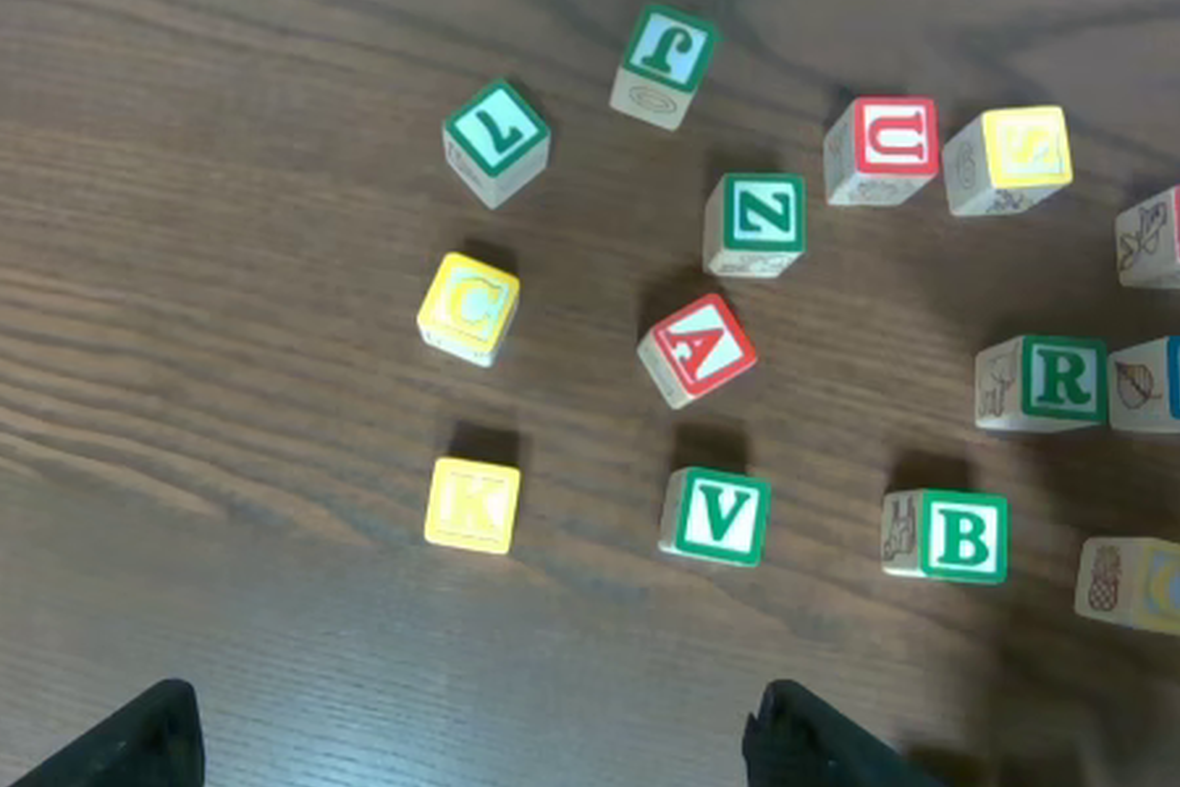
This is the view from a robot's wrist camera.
Q: Find the distance between the yellow cube at (470, 504) and the camera.
A: about 29.9 cm
Q: Can you tell whether the yellow cube at (470, 504) is broader than 5 cm?
A: no
Q: how far away is the small wooden cube at (1005, 156) from the camera in this shot
A: about 30.9 cm
Q: How long would a straight line from the yellow cube at (470, 504) to the small wooden cube at (1005, 156) be?
A: about 23.3 cm
